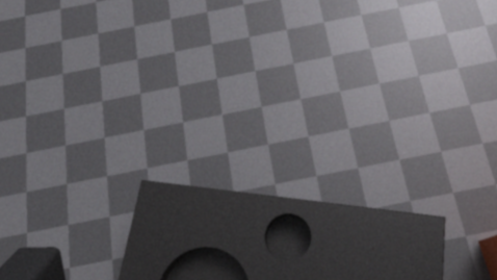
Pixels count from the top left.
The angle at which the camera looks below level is 71°.
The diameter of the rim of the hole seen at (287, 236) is 1.5 cm.
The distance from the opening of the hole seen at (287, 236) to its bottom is 0.7 cm.
